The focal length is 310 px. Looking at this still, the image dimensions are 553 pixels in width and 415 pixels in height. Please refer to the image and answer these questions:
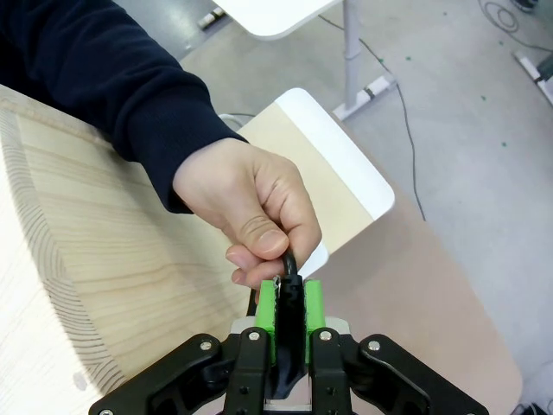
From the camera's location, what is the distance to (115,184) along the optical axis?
211 mm

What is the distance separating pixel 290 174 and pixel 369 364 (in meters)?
0.124

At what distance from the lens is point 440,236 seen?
1182 mm

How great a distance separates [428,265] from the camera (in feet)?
1.266

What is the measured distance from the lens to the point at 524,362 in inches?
39.68

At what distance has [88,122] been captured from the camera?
217 mm

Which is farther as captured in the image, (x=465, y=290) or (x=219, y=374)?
(x=465, y=290)

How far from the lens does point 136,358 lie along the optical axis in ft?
0.400

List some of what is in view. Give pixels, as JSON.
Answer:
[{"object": "cable", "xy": [290, 316]}]

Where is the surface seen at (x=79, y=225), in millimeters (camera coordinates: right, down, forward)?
(-107, 6, 146)

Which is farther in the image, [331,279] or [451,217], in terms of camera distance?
[451,217]

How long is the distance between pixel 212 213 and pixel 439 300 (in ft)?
1.133

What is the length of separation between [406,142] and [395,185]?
0.976 m

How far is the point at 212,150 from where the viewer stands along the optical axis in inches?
7.24

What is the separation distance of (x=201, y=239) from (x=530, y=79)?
1788 mm

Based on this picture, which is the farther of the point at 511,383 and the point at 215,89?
the point at 215,89

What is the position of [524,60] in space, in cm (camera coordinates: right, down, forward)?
(131.7, -81.1, 113.2)

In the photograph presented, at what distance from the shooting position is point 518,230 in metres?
1.096
